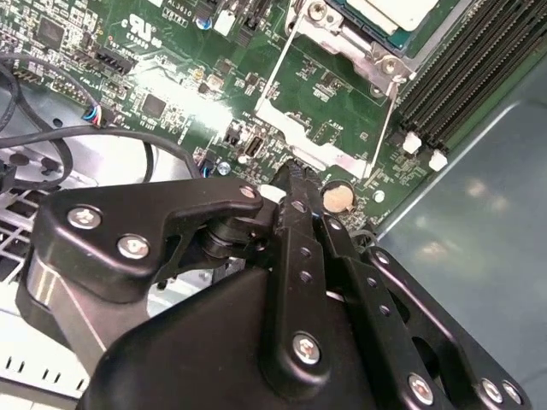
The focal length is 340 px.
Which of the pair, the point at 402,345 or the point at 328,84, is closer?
the point at 402,345

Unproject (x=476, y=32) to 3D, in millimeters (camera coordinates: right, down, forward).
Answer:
(103, -86, 168)

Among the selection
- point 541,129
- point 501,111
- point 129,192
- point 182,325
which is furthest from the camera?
point 501,111

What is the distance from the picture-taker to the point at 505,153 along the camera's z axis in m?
0.17

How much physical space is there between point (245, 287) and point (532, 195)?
0.14 meters

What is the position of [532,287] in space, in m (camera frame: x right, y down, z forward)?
(0.102, 0.033, 0.132)

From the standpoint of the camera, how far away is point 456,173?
0.20m

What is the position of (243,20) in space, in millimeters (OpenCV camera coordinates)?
(-13, -84, 154)

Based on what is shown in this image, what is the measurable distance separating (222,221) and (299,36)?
112 millimetres

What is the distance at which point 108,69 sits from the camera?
178mm

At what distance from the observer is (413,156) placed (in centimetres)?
20.6

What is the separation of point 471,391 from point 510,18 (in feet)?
0.57

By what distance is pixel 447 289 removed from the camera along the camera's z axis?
0.542 ft

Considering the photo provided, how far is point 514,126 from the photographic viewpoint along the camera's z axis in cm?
17.6

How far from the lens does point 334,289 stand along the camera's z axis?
10.0 cm

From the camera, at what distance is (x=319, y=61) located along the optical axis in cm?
17.7

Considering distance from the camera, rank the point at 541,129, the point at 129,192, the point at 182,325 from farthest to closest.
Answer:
the point at 541,129 → the point at 129,192 → the point at 182,325

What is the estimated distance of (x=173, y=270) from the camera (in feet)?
0.32

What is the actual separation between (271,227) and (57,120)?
0.17 meters

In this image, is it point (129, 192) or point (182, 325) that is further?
point (129, 192)

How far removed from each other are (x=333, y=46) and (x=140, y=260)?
0.15 m

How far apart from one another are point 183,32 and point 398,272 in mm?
150

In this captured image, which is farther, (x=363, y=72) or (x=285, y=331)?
(x=363, y=72)
